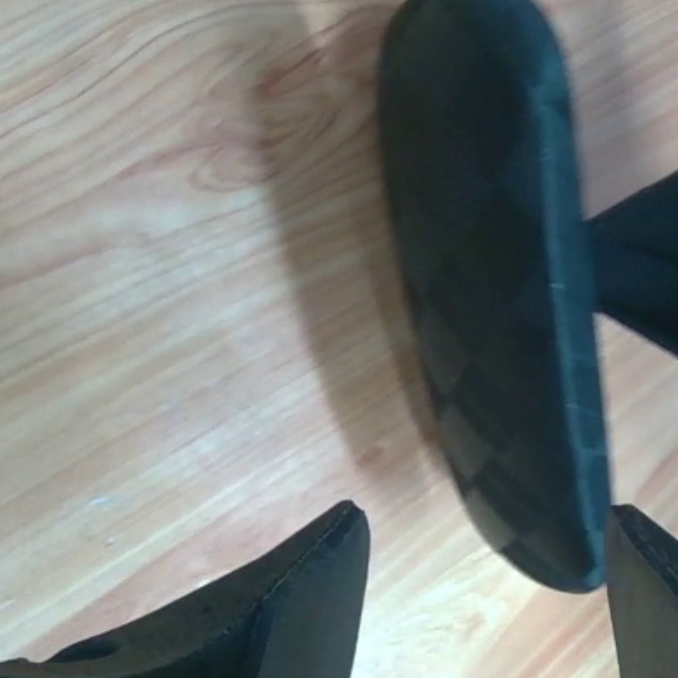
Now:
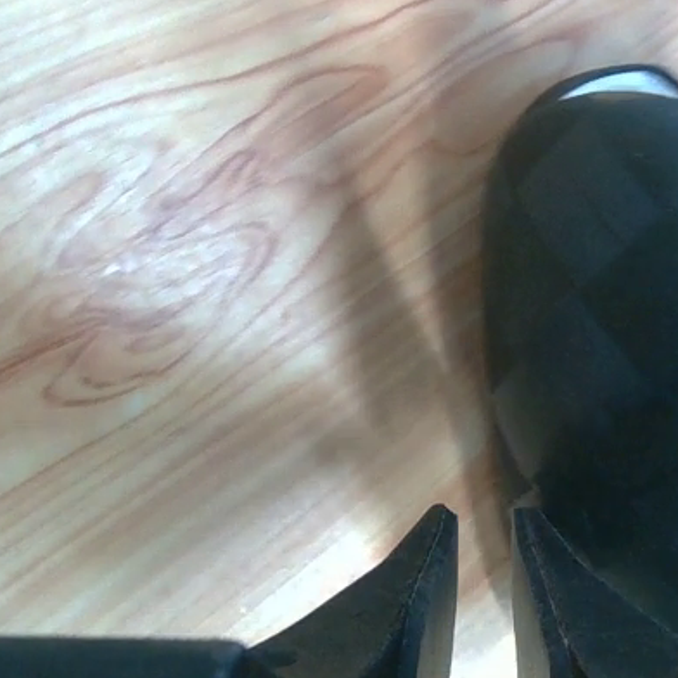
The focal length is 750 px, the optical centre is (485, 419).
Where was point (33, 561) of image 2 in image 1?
[170, 290]
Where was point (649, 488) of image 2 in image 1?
moved
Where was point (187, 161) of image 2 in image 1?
[288, 48]
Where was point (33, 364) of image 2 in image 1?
[187, 155]
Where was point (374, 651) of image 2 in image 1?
on the gripper
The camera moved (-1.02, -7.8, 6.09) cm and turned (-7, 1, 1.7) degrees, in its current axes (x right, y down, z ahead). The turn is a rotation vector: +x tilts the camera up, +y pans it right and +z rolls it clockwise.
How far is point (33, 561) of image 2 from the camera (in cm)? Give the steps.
Same point in image 1: (170, 290)
Lens distortion: small
With the camera's turn undone = (170, 290) rotated by (7, -1, -1.7) degrees = (140, 202)
Shift in y = 202 - 561 = -359 px
Pixels from centre = 202 - 419 = -217 px
Depth = (focal length * move down - pixels from centre * move ahead) / shift = (750 * (-7.8) - (-217) * 6.09) / (-359) = (-5850 - (-1321.53)) / (-359) = -4528.47 / (-359) = 12.6 cm
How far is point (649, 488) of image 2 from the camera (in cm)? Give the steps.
Same point in image 1: it moved, so can't triangulate
Depth: about 12.9 cm
